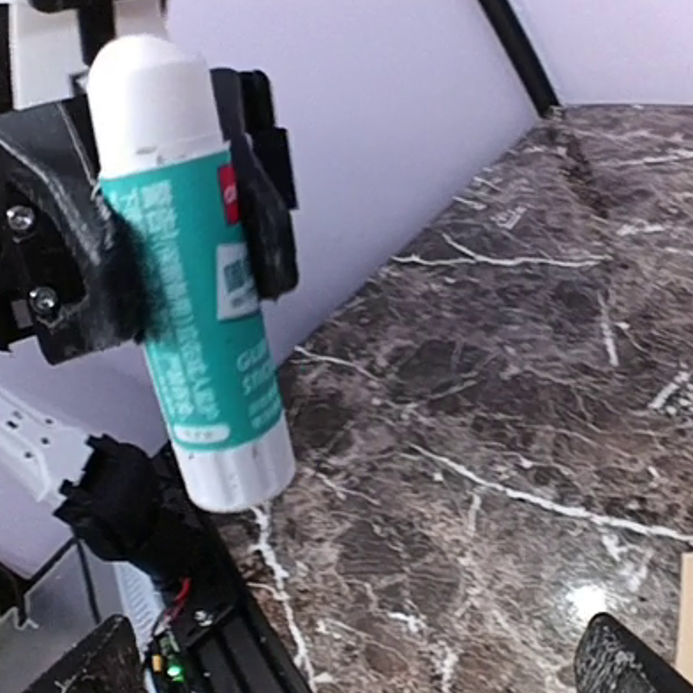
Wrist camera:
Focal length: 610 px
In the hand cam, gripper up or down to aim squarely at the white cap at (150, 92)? up
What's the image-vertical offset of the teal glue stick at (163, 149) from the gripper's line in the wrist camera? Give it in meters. 0.077 m up
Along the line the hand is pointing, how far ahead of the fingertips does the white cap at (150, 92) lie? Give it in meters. 0.031 m
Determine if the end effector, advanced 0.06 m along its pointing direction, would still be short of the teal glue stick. nope
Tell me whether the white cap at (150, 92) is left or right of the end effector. left
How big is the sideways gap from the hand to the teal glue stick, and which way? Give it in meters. 0.030 m to the left
